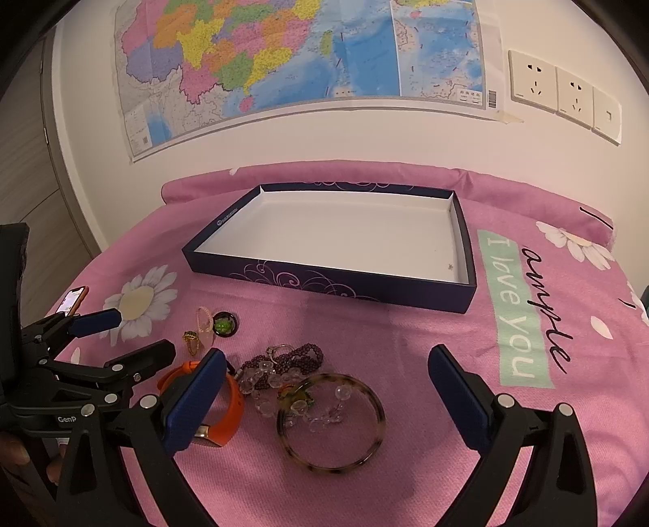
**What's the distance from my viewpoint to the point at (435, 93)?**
Estimated at 26.4 centimetres.

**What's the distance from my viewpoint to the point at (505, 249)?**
Estimated at 22.3 centimetres.

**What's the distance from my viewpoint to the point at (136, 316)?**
Estimated at 22.0 centimetres.

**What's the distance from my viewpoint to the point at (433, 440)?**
Estimated at 11.3 centimetres.

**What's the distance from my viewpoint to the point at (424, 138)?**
Estimated at 32.0 centimetres.

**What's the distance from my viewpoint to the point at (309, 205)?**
Estimated at 34.9 centimetres.

